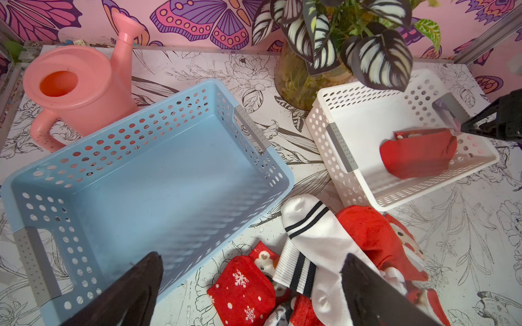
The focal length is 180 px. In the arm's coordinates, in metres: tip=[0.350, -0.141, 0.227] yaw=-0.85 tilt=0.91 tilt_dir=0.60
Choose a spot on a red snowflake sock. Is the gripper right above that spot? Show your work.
Red snowflake sock: at (242, 284)
Where the gripper would land: (231, 253)
Gap right in the image ≈ 0.016 m
Gap up in the image ≈ -0.037 m
Image right, in the arm's axes = (cos(yaw), sin(yaw)) = (cos(-0.85), sin(-0.85)) = (0.660, -0.751)
Image up, in the arm's axes = (-sin(yaw), cos(yaw)) = (0.751, 0.660)
Move = gap right · image right + gap up · image up = 0.016 · (0.660, -0.751) + (-0.037) · (0.751, 0.660) = (-0.017, -0.036) m
New position = tip + move = (0.350, -0.141) + (-0.017, -0.036) = (0.333, -0.177) m
Distance to move = √((-0.017)² + (-0.036)²) = 0.040 m
Lined up (within 0.02 m)? 0.040 ≥ 0.02, so no
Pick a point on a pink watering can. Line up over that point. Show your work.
Pink watering can: at (76, 84)
Where the gripper would land: (231, 253)
Gap right in the image ≈ -0.214 m
Gap up in the image ≈ 0.190 m
Image right, in the arm's axes = (cos(yaw), sin(yaw)) = (cos(-0.85), sin(-0.85)) = (0.660, -0.751)
Image up, in the arm's axes = (-sin(yaw), cos(yaw)) = (0.751, 0.660)
Move = gap right · image right + gap up · image up = -0.214 · (0.660, -0.751) + 0.190 · (0.751, 0.660) = (0.001, 0.286) m
New position = tip + move = (0.350, -0.141) + (0.001, 0.286) = (0.351, 0.145) m
Distance to move = √(0.001² + 0.286²) = 0.286 m
Lined up before moving (within 0.02 m)? 0.286 ≥ 0.02, so no
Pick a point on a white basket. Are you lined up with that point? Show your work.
White basket: at (339, 147)
Where the gripper would land: (231, 253)
Gap right in the image ≈ 0.163 m
Gap up in the image ≈ 0.146 m
Image right, in the arm's axes = (cos(yaw), sin(yaw)) = (cos(-0.85), sin(-0.85)) = (0.660, -0.751)
Image up, in the arm's axes = (-sin(yaw), cos(yaw)) = (0.751, 0.660)
Move = gap right · image right + gap up · image up = 0.163 · (0.660, -0.751) + 0.146 · (0.751, 0.660) = (0.217, -0.026) m
New position = tip + move = (0.350, -0.141) + (0.217, -0.026) = (0.567, -0.167) m
Distance to move = √(0.217² + (-0.026)²) = 0.219 m
Lined up (within 0.02 m)? 0.219 ≥ 0.02, so no
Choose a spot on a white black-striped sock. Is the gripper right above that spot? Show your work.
White black-striped sock: at (313, 226)
Where the gripper would land: (231, 253)
Gap right in the image ≈ 0.122 m
Gap up in the image ≈ 0.036 m
Image right, in the arm's axes = (cos(yaw), sin(yaw)) = (cos(-0.85), sin(-0.85)) = (0.660, -0.751)
Image up, in the arm's axes = (-sin(yaw), cos(yaw)) = (0.751, 0.660)
Move = gap right · image right + gap up · image up = 0.122 · (0.660, -0.751) + 0.036 · (0.751, 0.660) = (0.108, -0.068) m
New position = tip + move = (0.350, -0.141) + (0.108, -0.068) = (0.458, -0.209) m
Distance to move = √(0.108² + (-0.068)²) = 0.128 m
Lined up (within 0.02 m)? 0.128 ≥ 0.02, so no
